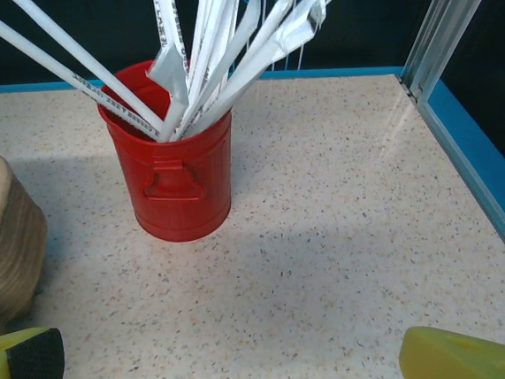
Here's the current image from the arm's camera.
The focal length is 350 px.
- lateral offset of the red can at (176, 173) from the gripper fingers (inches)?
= left 1.3
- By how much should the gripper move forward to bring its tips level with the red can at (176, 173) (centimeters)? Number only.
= 15.1
